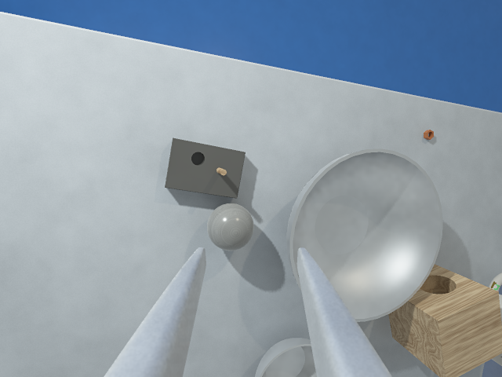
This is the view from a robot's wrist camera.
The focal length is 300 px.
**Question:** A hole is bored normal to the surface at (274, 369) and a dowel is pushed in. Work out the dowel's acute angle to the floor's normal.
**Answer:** 0°

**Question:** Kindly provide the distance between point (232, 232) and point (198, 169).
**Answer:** 6.4 cm

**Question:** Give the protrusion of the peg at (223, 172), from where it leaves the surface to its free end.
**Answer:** 2.2 cm

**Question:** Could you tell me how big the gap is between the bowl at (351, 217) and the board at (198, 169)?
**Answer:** 5.1 cm

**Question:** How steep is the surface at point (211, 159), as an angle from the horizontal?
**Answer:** 0°

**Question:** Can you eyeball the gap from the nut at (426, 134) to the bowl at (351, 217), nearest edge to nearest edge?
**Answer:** 6.9 cm

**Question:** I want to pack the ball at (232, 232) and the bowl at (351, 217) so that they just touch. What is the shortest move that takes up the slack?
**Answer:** 3.0 cm

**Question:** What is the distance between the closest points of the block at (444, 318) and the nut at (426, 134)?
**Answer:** 15.4 cm

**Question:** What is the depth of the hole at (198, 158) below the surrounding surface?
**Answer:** 1.2 cm

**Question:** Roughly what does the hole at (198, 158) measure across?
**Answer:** 1.2 cm

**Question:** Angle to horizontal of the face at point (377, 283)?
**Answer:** 54°

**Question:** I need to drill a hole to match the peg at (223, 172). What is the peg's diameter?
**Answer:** 0.5 cm

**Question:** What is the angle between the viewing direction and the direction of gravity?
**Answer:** 17°

